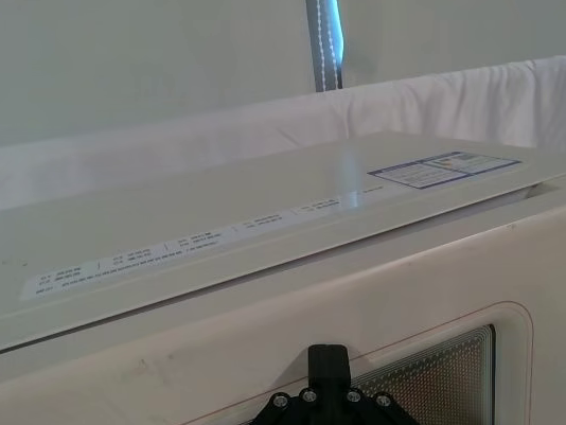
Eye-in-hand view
farther from camera: the door @ column 438, row 290 than the spot at column 522, row 107? No.
In this photo, does the spot at column 28, row 31 lie less than 0.4m from the point the shot was taken from? No.
How far from the door @ column 438, row 290 is the spot at column 28, row 31? Somewhere around 0.713m.
